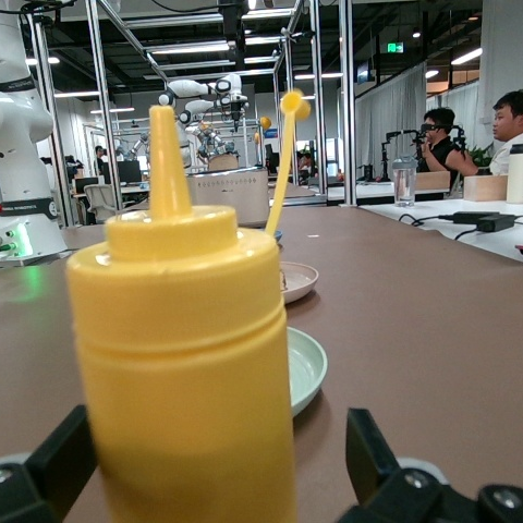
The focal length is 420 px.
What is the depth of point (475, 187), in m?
1.653
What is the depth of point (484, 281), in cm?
61.3
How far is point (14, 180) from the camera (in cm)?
99.7
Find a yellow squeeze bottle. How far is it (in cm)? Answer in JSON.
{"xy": [180, 313], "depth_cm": 9.8}
